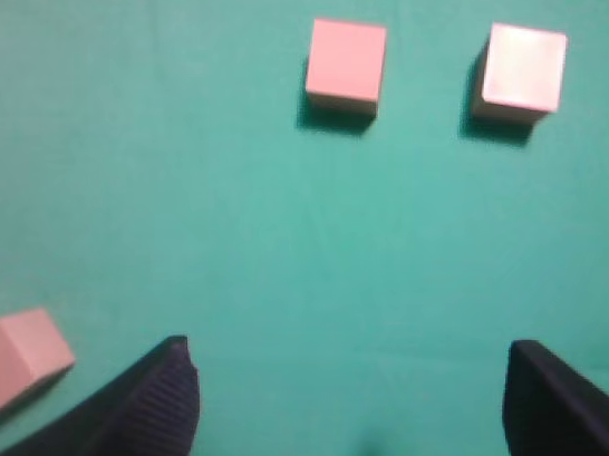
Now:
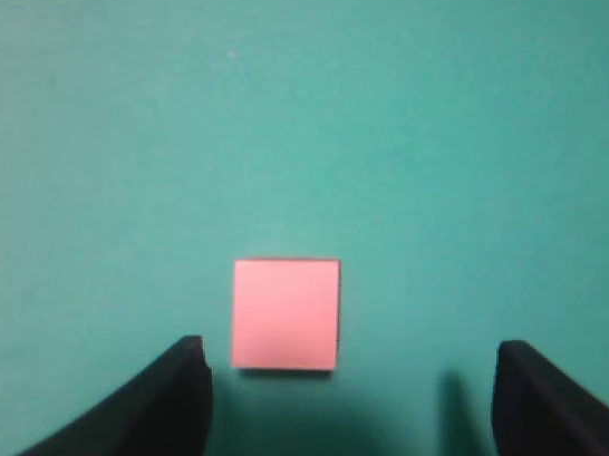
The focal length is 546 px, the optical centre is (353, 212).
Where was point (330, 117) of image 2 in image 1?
out of view
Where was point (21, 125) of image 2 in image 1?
out of view
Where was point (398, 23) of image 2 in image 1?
out of view
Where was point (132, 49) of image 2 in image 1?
out of view
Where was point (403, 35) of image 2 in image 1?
out of view
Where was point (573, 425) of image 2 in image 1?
on the gripper
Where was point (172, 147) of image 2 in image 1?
out of view
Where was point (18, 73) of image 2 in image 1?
out of view
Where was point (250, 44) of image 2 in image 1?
out of view
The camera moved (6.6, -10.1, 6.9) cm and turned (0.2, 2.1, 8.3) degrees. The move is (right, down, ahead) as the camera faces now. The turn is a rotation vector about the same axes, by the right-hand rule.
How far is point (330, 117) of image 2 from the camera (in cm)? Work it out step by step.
Same point in image 1: out of view, so can't triangulate
Estimated depth ≈ 19.2 cm
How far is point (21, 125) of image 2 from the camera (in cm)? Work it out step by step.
Same point in image 1: out of view, so can't triangulate
Estimated depth ≈ 19.1 cm
